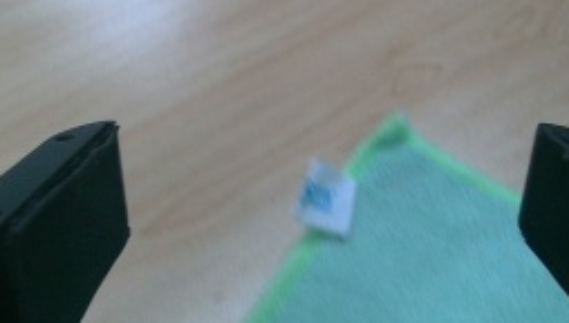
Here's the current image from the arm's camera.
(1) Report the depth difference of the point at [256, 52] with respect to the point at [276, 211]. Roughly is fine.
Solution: Around 0.05 m.
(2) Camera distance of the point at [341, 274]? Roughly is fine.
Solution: Around 0.18 m.
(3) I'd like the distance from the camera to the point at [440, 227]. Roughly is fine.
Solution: Around 0.19 m.
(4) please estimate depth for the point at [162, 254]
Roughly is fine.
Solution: Around 0.18 m.
